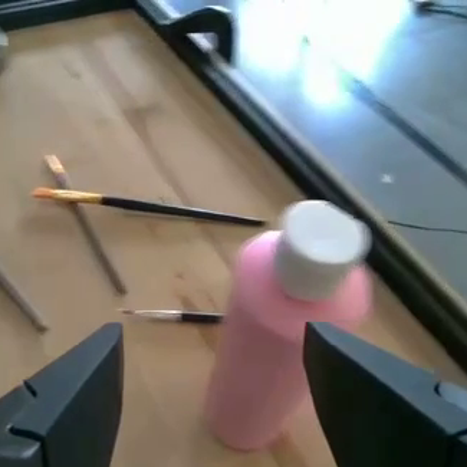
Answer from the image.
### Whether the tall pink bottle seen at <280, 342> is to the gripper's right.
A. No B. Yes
B

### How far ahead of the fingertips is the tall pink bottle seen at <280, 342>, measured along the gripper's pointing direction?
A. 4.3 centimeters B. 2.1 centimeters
A

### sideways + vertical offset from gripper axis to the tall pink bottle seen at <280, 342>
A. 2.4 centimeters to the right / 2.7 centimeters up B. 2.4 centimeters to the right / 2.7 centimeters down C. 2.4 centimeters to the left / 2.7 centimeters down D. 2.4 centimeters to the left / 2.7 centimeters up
B

